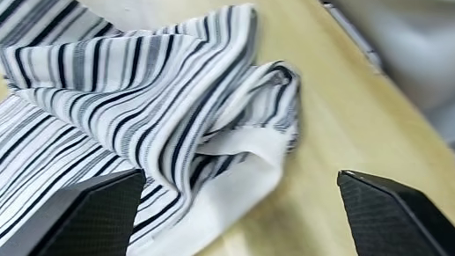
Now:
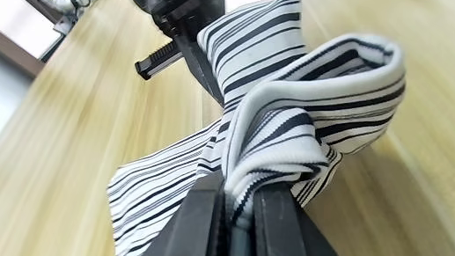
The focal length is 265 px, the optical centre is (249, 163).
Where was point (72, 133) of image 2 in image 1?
out of view
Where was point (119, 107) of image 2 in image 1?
out of view
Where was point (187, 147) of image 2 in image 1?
[10, 114]
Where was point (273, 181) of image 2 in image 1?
moved
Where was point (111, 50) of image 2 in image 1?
out of view
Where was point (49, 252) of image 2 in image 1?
out of view
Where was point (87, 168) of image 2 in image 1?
out of view
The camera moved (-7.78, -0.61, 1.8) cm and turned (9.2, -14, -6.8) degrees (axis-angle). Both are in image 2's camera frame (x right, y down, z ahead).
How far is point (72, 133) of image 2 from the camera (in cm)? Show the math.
In image 1: out of view, so can't triangulate
Depth by eye ≈ 48.8 cm
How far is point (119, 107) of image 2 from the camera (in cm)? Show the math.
In image 1: out of view, so can't triangulate
Depth by eye ≈ 42.9 cm
